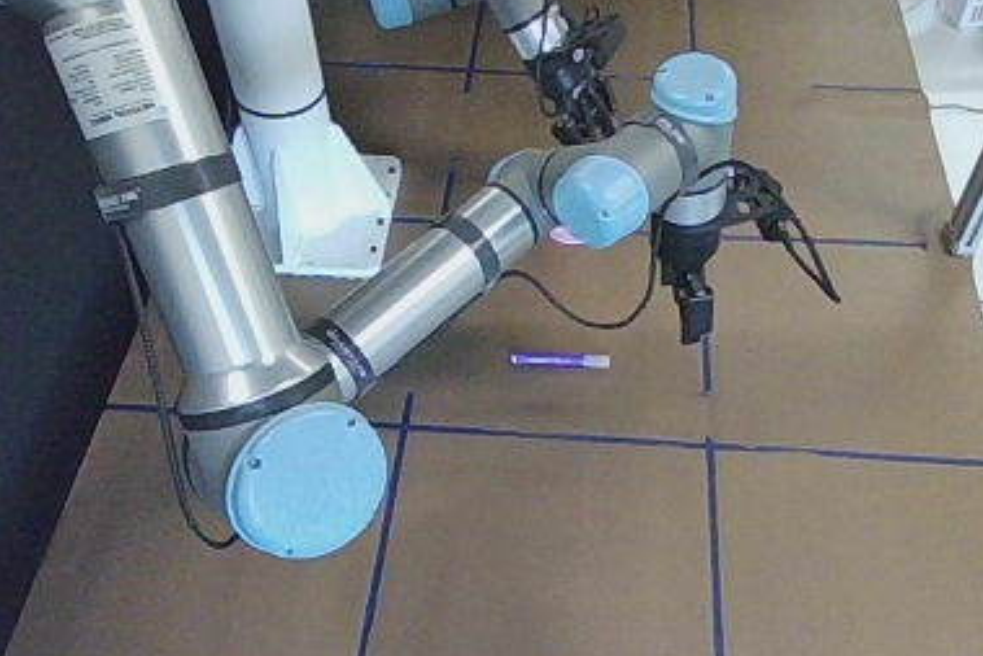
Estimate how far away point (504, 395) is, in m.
1.286
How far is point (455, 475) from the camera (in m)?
1.213
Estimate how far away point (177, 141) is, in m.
0.607
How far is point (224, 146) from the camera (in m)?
0.631
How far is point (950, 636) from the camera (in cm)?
108.5
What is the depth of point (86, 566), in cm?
113.2
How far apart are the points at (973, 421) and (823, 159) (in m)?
0.553
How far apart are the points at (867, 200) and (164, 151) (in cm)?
120.9
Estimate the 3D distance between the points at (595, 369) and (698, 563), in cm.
31.8
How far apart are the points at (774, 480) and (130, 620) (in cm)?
78.8
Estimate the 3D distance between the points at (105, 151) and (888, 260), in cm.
116.4
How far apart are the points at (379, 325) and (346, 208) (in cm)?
67.4
